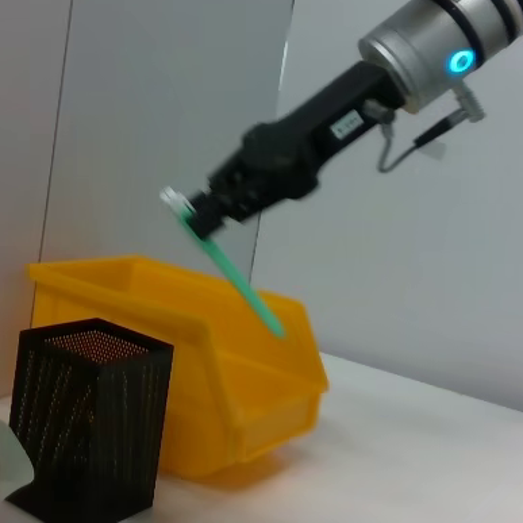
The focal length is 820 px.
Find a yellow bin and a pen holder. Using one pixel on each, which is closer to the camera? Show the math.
Yellow bin: pixel (246, 387), depth: about 69.5 cm
Pen holder: pixel (92, 377), depth: about 48.2 cm
Depths: 48.2 < 69.5
Answer: pen holder
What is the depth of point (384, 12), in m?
0.984
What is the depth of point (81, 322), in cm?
56.3
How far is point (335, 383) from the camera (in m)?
0.890
